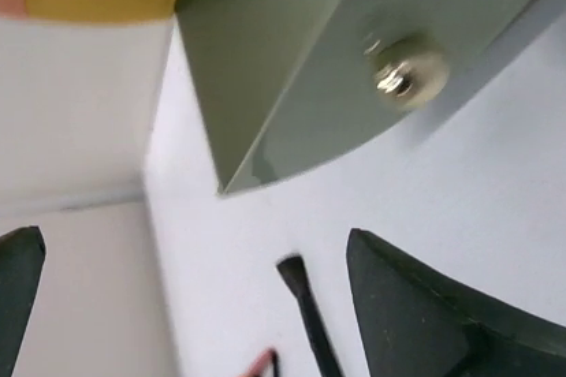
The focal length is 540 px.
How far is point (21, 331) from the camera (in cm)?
13.6
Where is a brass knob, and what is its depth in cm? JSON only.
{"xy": [412, 70], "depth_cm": 17.1}
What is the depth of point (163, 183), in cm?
86.5
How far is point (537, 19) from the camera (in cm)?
19.0
